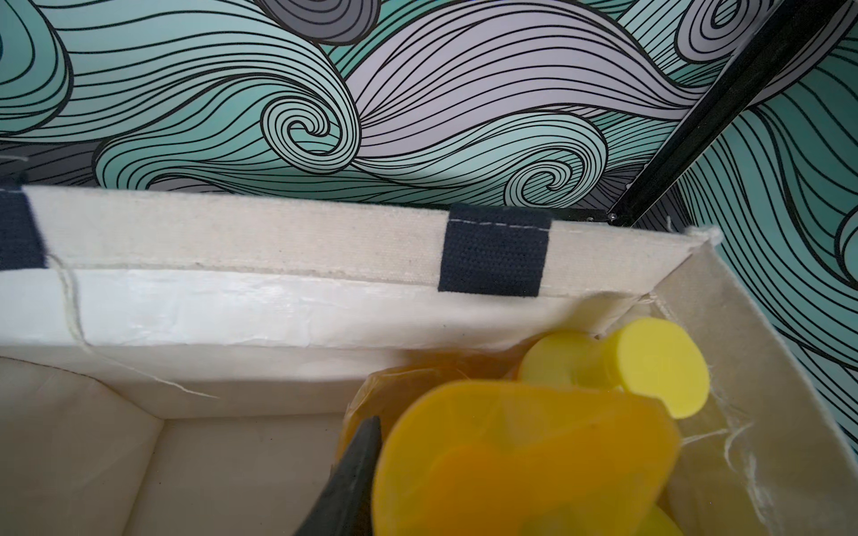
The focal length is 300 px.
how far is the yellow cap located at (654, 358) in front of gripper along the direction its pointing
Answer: Approx. 1.0 centimetres
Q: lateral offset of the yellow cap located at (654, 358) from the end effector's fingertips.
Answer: 6.7 centimetres right
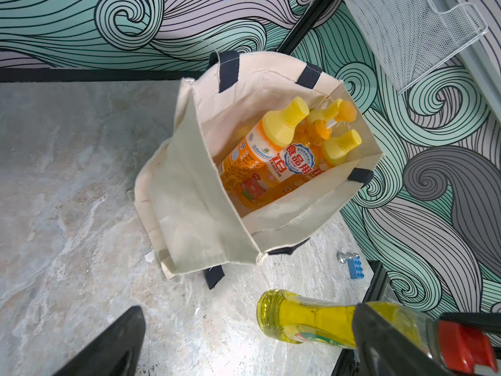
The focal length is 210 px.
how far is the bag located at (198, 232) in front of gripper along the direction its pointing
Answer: Approx. 12.7 centimetres
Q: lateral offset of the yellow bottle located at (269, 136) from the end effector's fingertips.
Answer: 3.2 centimetres right
